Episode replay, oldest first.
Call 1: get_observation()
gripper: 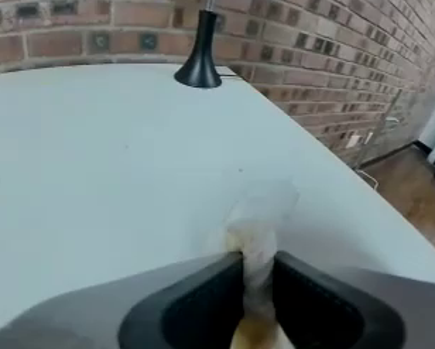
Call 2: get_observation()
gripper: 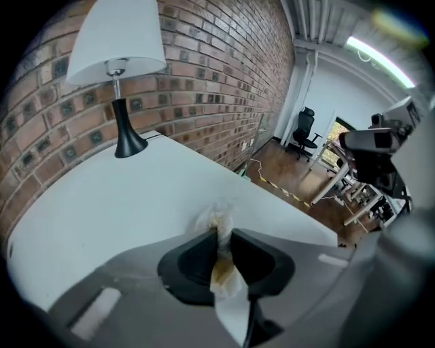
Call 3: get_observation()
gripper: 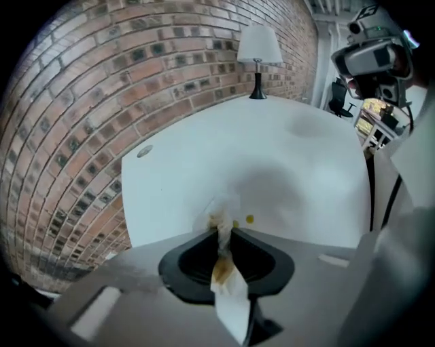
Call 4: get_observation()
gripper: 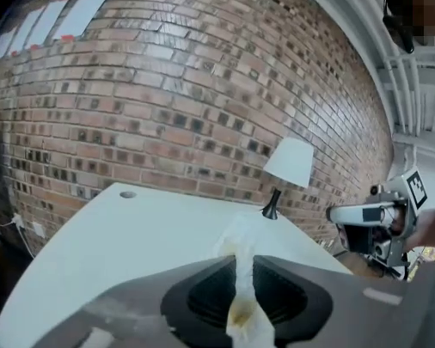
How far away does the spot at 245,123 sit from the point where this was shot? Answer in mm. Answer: 558 mm
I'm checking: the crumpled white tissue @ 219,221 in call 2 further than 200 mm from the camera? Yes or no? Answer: no
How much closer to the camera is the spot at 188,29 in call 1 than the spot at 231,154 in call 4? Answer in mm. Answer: 161 mm
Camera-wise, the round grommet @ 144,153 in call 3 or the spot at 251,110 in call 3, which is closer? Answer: the round grommet @ 144,153 in call 3
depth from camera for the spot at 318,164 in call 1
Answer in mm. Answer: 263 mm
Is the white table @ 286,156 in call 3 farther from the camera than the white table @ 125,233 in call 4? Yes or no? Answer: no
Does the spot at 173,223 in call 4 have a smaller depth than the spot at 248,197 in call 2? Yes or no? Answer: no
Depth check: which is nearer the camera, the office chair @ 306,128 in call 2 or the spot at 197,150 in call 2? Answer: the spot at 197,150 in call 2
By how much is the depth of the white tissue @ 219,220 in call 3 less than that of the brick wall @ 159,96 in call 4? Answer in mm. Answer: 349 mm
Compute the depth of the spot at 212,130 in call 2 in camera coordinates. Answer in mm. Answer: 621 mm
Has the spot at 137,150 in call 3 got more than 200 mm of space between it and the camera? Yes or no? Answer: yes
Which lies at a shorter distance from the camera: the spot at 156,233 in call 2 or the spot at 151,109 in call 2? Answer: the spot at 156,233 in call 2
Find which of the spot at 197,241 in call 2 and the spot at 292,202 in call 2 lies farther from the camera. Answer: the spot at 292,202 in call 2
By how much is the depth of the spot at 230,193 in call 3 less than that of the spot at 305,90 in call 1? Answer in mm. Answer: 555 mm
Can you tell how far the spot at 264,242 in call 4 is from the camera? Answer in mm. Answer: 351 mm
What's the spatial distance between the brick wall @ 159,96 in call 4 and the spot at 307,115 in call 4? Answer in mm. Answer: 743 mm
